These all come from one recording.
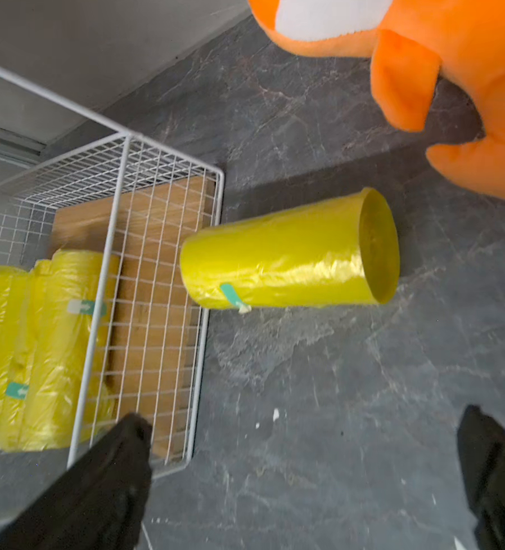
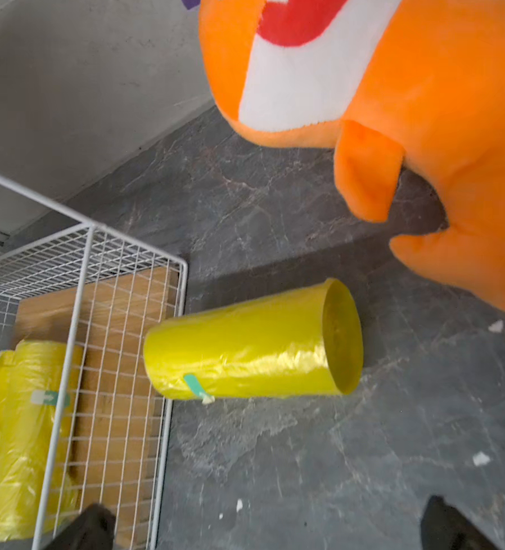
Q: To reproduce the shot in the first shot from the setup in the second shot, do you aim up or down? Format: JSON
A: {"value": "down"}
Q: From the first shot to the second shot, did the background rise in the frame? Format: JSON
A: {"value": "no"}
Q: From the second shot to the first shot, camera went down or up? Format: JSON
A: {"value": "down"}
